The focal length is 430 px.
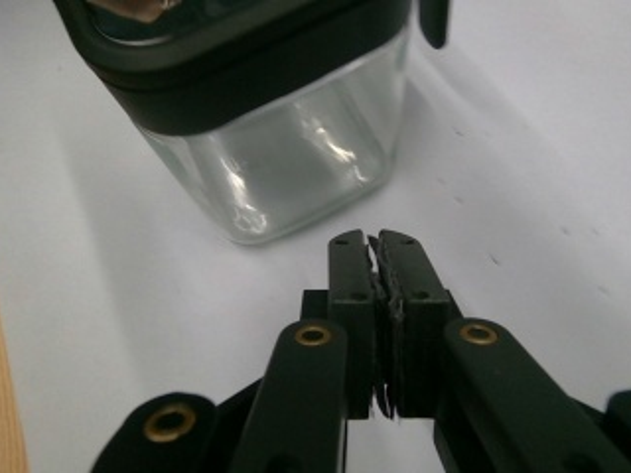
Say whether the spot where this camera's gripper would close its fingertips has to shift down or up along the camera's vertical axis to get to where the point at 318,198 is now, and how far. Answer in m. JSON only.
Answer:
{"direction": "up", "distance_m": 0.021}

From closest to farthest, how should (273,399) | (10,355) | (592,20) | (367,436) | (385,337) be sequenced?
(273,399) < (385,337) < (367,436) < (10,355) < (592,20)

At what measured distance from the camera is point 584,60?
17.2 centimetres

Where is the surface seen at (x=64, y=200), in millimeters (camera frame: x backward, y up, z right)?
(-173, 14, -99)

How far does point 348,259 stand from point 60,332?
11.7 cm

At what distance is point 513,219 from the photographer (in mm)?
148

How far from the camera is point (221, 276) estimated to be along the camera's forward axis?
0.500 ft

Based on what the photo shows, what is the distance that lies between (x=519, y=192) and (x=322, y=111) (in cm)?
8.3

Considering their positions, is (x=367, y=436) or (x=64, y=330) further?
(x=64, y=330)

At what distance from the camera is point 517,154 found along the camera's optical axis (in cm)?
15.8

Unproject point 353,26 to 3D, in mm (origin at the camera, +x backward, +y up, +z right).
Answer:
(-84, 42, 8)

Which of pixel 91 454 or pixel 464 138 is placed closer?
pixel 91 454

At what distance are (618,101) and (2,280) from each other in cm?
24.4

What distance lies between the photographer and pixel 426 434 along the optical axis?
0.125 meters

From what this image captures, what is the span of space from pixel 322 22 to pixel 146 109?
0.126 ft

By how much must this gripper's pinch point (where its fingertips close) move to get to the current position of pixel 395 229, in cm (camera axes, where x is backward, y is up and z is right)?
(-4.0, 0.9, 1.5)

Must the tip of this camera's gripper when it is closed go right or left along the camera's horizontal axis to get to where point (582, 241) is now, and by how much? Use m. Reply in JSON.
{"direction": "right", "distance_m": 0.078}

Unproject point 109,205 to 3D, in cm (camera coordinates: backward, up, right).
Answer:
(-16.9, 1.2, -8.0)

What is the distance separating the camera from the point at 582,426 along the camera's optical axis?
49 mm

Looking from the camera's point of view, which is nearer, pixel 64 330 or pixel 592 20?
pixel 64 330

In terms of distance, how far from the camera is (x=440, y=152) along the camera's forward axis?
0.532ft

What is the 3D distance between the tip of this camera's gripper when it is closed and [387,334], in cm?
3.6

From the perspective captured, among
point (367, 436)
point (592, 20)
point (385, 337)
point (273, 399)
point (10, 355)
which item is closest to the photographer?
point (273, 399)

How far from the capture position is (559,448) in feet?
0.151

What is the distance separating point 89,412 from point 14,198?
9.3cm

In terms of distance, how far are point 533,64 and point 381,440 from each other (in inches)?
6.21

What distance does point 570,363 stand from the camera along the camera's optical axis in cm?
12.8
